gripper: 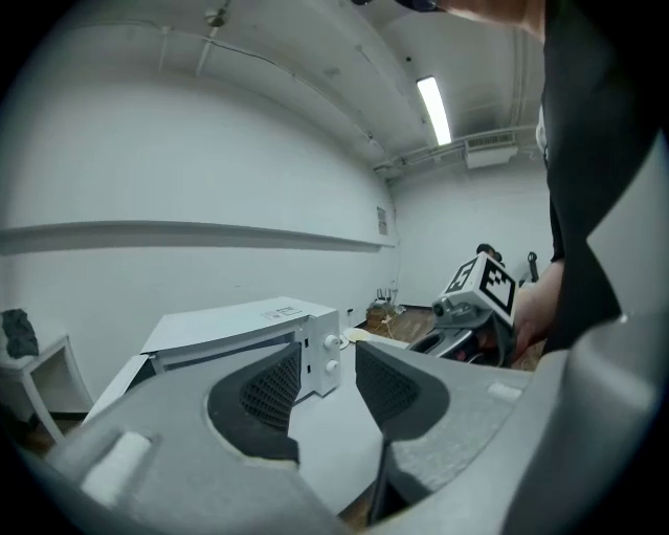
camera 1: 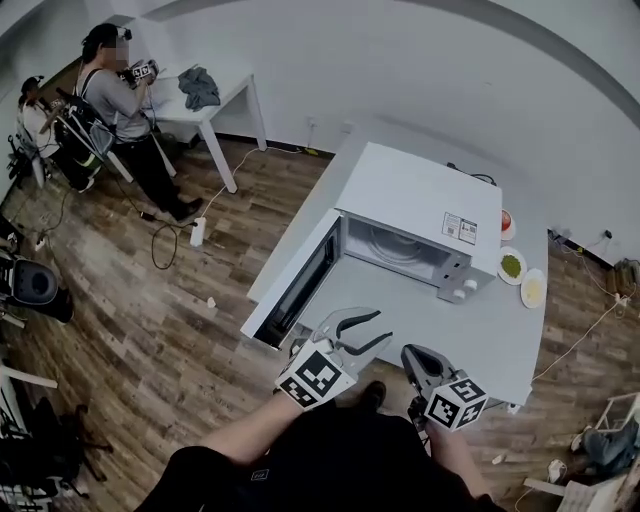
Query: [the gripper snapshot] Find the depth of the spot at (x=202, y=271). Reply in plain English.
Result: 1.05 meters from the camera.
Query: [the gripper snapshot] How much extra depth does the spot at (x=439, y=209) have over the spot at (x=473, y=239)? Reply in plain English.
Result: Roughly 0.39 meters.
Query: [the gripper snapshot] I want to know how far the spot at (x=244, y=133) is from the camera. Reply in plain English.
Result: 1.10 meters from the camera.
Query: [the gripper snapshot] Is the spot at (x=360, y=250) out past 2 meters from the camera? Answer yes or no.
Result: Yes
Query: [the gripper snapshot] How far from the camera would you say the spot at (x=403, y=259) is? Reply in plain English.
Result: Depth: 3.47 meters.
